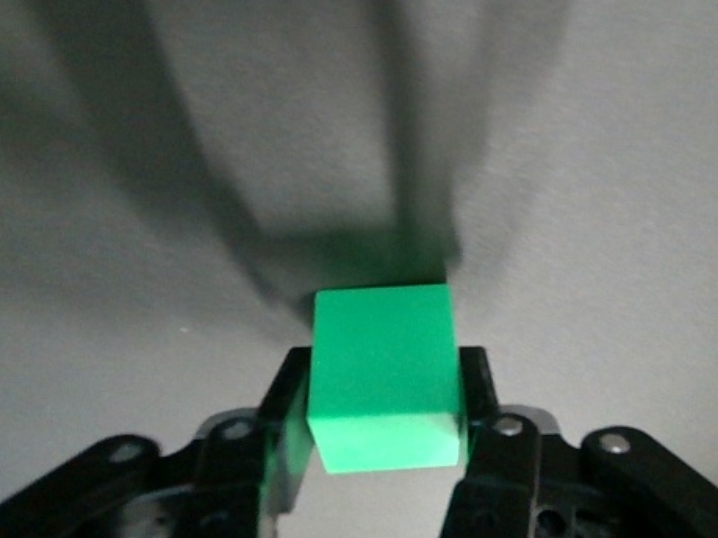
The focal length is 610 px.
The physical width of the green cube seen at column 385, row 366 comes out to 1.3in.
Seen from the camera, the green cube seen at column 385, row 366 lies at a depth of 5.5in.
